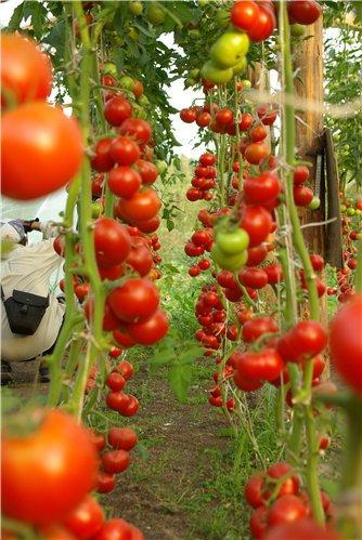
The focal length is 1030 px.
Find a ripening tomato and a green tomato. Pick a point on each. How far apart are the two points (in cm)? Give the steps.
Ripening tomato: pixel (111, 241), depth ~ 138.1 cm
Green tomato: pixel (230, 49), depth ~ 151.1 cm
Difference in the image plane ~ 33.2 cm
Depth difference = 151.1 - 138.1 = 13.0 cm
Straight-line distance = sqrt(difference in the image plane**2 + depth difference**2) = sqrt(33.2**2 + 13.0**2) = 35.7 cm
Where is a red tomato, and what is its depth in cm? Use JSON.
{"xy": [134, 300], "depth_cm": 133.2}
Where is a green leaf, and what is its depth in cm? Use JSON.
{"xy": [180, 380], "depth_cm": 171.1}
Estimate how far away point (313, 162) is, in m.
2.52
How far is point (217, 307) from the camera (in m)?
2.35
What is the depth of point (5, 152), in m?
1.02
